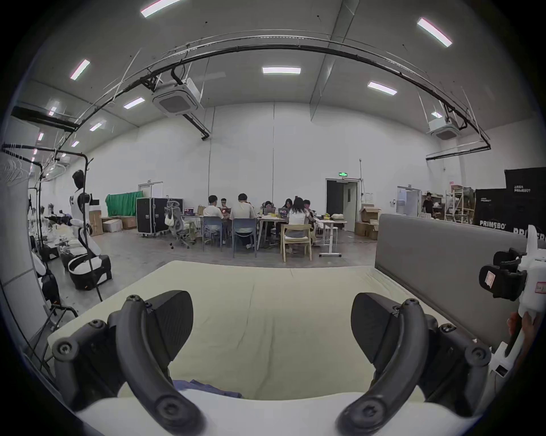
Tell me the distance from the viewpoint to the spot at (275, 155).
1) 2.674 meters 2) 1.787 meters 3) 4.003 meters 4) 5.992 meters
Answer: 4)
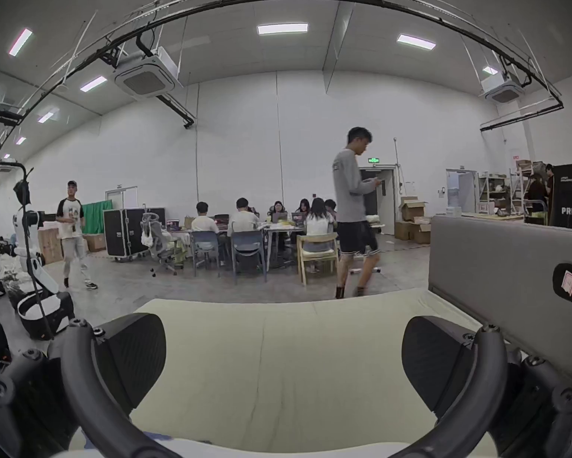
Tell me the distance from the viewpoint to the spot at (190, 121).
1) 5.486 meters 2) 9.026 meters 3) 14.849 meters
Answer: 1)
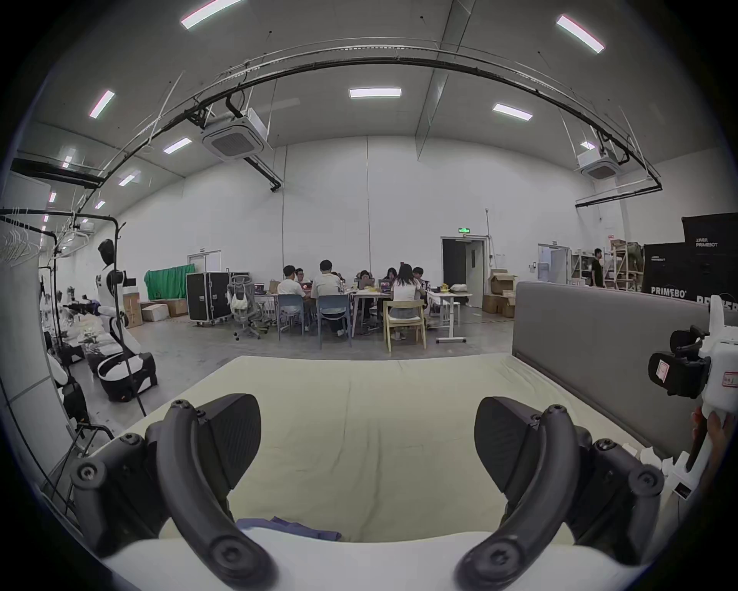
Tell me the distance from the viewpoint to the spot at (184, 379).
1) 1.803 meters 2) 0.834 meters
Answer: 1)
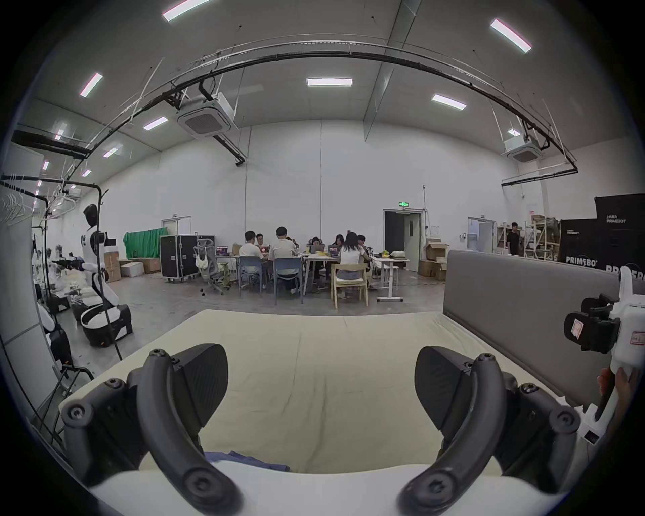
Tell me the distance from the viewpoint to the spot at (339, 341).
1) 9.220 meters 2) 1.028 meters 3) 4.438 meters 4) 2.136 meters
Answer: 2)
